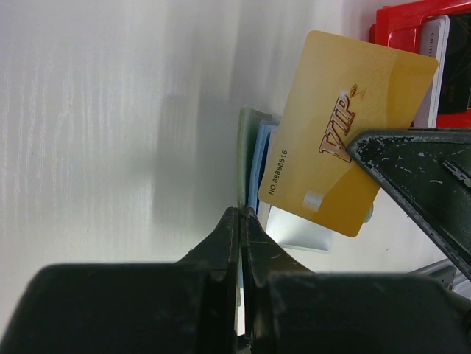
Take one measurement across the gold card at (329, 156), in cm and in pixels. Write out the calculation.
Real size ~ 7.9 cm
Endpoints: (305, 218), (375, 44)
Size in the image = sqrt((375 - 305)**2 + (218 - 44)**2) = 188 px
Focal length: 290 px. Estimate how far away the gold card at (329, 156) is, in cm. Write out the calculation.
Depth = focal length * real size / size in the image = 290 * 7.9 / 188 = 12.2 cm
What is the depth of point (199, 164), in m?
0.18
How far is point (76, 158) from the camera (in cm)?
14.6
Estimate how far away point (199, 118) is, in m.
0.18
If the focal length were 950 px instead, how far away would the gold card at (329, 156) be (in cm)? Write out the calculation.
Depth = focal length * real size / size in the image = 950 * 7.9 / 188 = 39.9 cm
